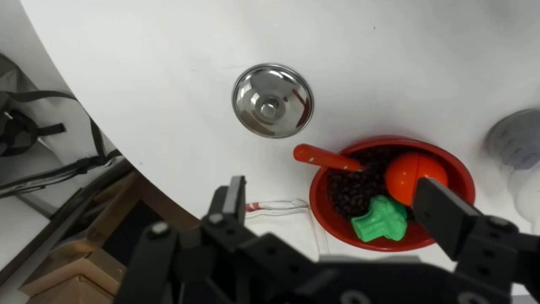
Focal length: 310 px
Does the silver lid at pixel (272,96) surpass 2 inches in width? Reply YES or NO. YES
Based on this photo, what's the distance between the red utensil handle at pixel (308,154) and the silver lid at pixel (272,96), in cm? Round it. 10
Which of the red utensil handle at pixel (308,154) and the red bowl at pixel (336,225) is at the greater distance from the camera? red bowl
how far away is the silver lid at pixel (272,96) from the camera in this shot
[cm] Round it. 34
